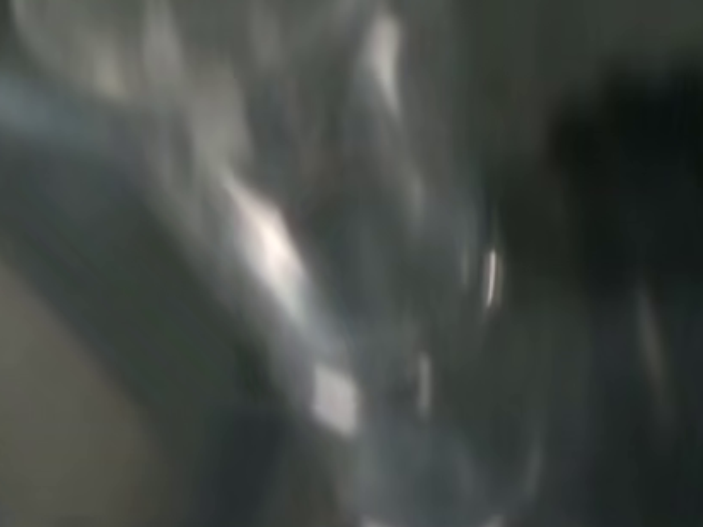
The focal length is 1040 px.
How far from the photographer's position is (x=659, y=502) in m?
0.170

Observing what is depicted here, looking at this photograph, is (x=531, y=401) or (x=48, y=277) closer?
(x=531, y=401)

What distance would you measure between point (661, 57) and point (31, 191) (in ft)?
0.444

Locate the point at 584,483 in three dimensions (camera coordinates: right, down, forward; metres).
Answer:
(0.039, 0.037, 0.174)

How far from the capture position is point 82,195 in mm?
227

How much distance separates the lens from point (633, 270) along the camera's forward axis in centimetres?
18.8

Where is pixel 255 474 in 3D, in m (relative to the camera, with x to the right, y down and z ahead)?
(-0.017, 0.038, 0.189)

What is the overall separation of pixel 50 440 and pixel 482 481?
0.273 feet

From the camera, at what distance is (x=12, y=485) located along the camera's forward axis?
198 millimetres

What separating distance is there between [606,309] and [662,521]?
0.038 metres

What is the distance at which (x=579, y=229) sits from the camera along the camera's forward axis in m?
0.194

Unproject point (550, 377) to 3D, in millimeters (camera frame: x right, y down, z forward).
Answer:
(35, 20, 182)

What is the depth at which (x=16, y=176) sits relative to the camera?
23.3cm

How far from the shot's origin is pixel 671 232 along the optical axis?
18.9cm

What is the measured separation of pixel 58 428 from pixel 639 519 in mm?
108

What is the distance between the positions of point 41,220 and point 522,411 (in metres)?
0.112

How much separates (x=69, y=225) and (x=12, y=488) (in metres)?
0.057

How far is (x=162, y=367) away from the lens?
0.203 metres

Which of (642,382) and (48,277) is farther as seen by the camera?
(48,277)

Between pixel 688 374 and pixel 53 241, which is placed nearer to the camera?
pixel 688 374

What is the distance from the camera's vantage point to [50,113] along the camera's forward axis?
24.0 cm
